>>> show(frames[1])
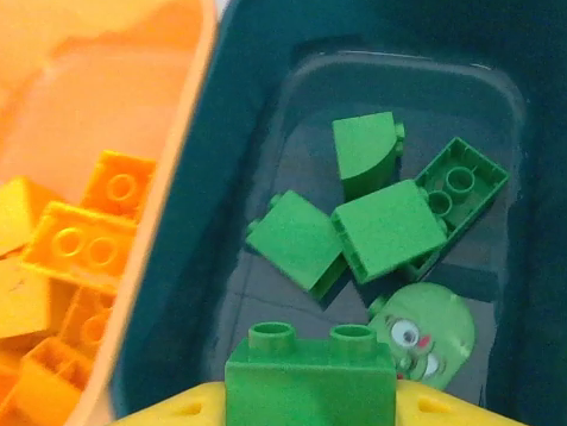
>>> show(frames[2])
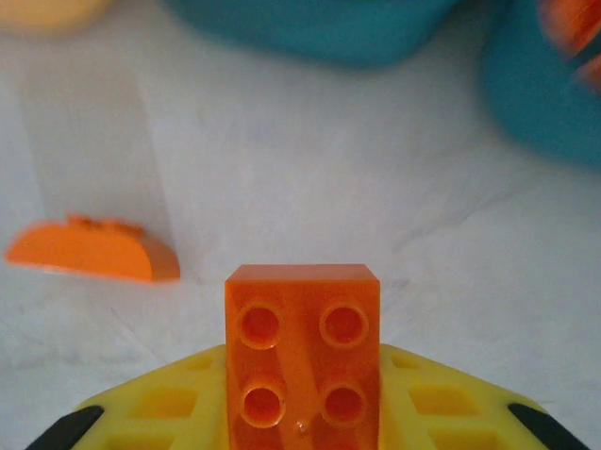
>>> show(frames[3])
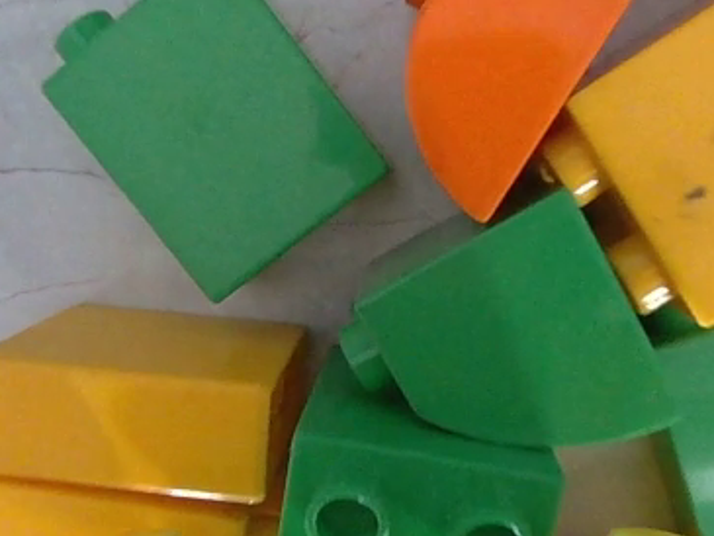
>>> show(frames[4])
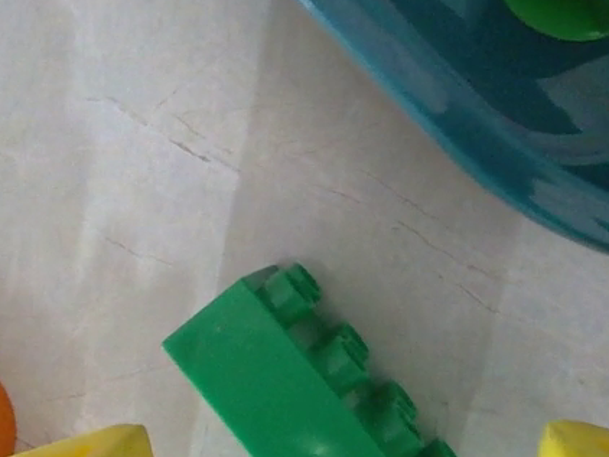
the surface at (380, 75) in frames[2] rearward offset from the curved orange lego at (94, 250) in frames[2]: 3.7 centimetres
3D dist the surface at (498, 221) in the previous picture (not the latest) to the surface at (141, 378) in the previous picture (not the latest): 4.7 centimetres
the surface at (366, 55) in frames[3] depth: 11.6 centimetres
